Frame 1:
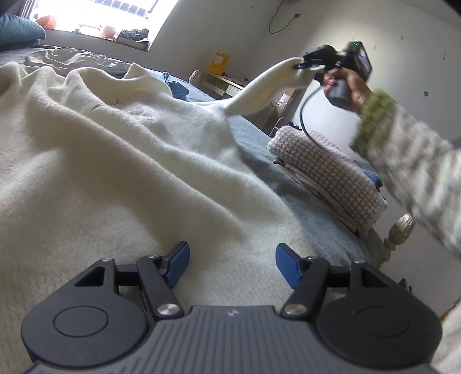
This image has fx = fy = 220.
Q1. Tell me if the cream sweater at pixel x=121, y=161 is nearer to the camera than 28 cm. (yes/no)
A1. yes

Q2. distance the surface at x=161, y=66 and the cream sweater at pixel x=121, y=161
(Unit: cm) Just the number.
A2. 224.8

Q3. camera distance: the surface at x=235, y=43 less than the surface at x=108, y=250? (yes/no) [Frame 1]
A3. no

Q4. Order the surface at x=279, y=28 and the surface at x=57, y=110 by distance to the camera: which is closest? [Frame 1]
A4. surface at x=57, y=110

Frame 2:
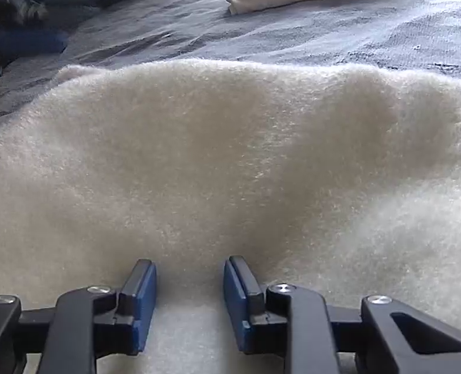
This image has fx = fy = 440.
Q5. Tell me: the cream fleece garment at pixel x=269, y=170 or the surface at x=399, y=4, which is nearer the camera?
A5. cream fleece garment at pixel x=269, y=170

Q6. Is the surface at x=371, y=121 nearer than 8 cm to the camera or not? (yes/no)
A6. no

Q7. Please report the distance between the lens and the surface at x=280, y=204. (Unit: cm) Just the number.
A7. 15.7

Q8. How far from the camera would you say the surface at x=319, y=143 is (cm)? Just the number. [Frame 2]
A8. 16.7

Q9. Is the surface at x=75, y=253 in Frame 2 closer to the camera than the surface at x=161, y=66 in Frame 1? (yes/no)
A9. yes

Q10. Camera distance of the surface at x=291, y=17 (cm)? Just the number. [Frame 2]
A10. 49.2

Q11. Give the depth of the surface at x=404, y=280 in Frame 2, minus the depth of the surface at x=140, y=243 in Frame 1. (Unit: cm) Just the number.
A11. -2.4

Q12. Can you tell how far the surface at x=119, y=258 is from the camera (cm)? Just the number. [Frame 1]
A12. 12.2

